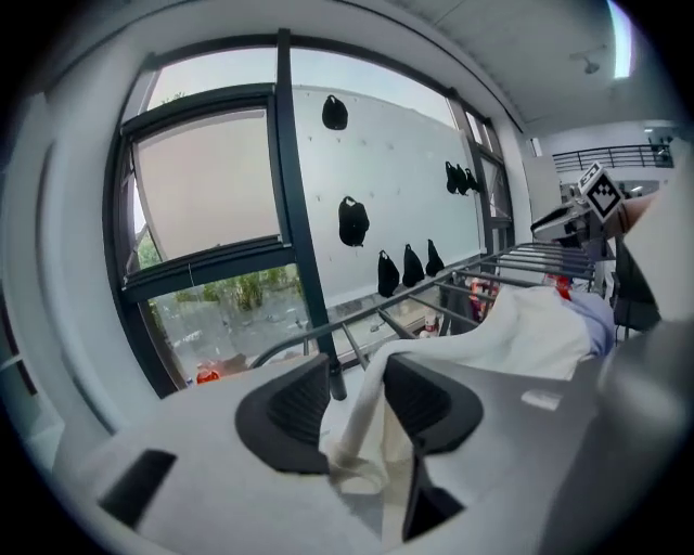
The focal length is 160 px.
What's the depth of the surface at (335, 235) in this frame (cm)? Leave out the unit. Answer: 79.3
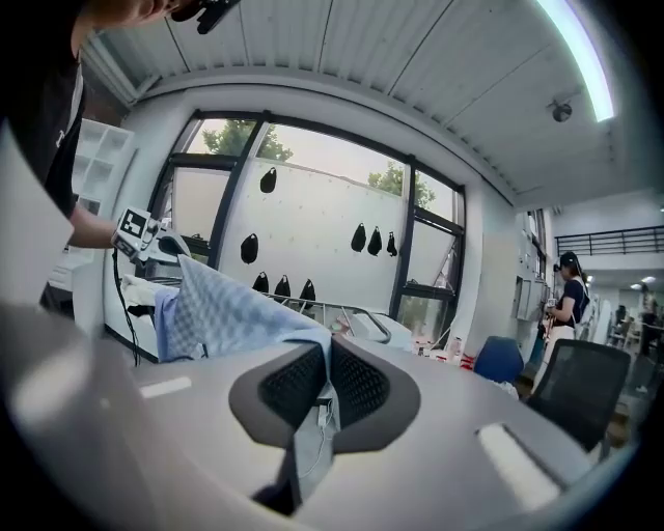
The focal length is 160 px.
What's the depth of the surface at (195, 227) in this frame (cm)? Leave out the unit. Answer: 114.9
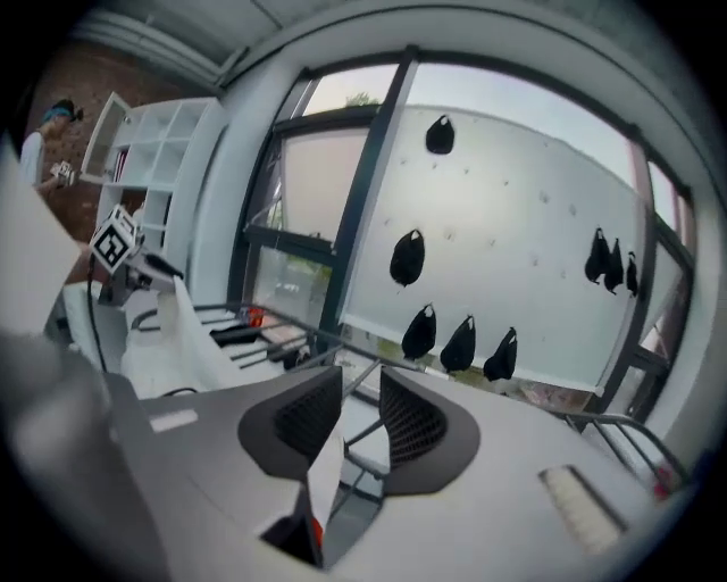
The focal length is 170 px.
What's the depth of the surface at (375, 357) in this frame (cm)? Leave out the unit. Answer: 39.0
